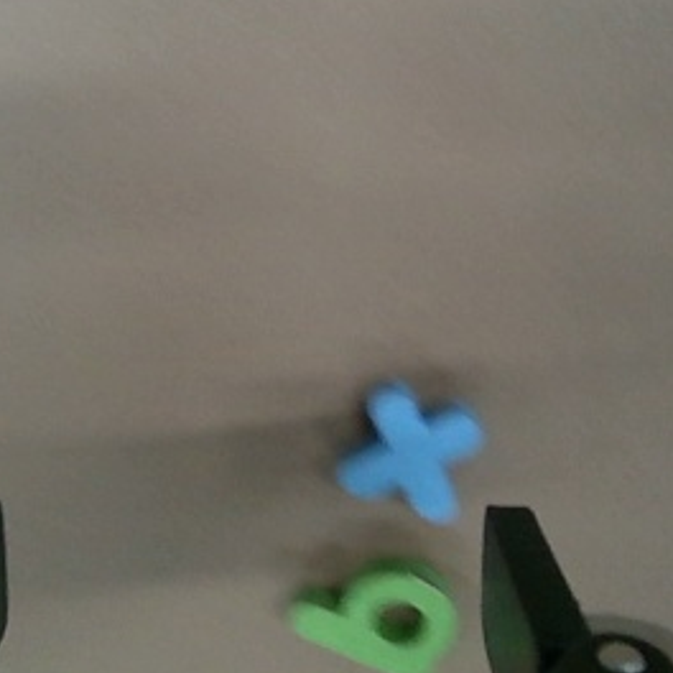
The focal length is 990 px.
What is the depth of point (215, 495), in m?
0.211
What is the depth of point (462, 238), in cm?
19.7
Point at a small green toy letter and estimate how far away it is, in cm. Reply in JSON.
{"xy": [393, 623], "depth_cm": 21.5}
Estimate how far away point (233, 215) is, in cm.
19.7
